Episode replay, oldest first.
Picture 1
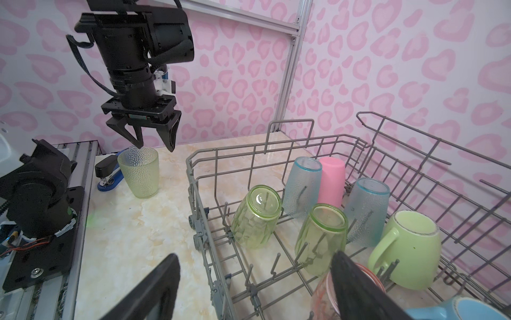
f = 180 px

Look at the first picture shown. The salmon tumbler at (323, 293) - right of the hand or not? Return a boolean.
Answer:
true
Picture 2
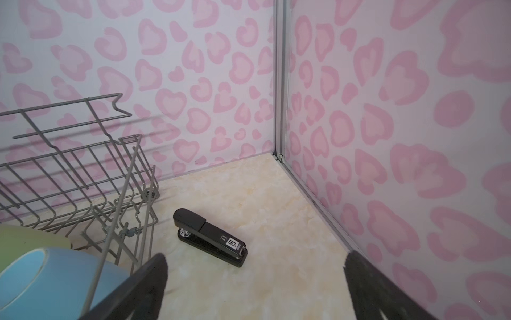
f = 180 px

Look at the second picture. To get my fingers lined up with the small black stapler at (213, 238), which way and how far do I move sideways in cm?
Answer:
left 6.8 centimeters
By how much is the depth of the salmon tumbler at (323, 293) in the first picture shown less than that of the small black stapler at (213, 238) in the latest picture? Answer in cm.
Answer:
9.1 centimeters
